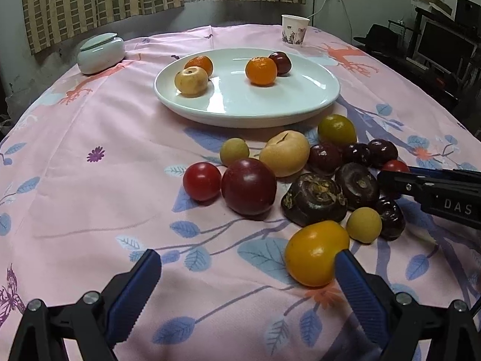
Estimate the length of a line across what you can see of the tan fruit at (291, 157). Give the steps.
True size ≈ 3.7 cm
Edge pixels: (272, 138), (302, 168)
Apparent size = √((302 − 272)² + (168 − 138)²) = 42 px
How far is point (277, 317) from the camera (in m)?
0.114
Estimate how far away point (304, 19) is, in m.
0.466
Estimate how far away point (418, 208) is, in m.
0.173
